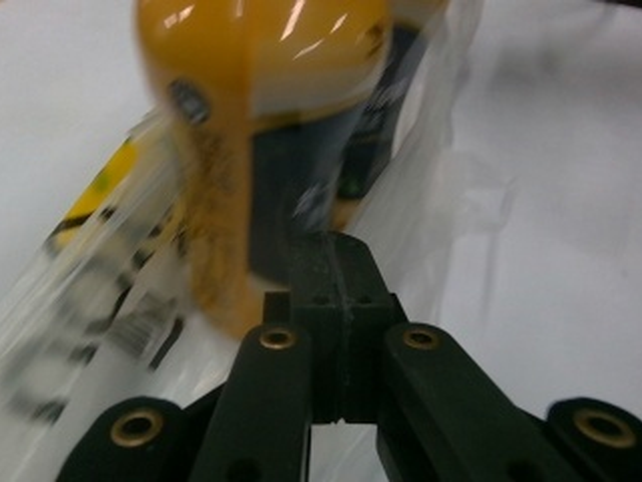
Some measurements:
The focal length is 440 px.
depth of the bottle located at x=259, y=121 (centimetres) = 9.3
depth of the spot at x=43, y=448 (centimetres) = 15.0
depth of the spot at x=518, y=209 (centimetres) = 25.3
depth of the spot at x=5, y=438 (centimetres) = 14.7
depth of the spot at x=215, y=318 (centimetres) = 17.2
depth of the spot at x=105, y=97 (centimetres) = 26.8
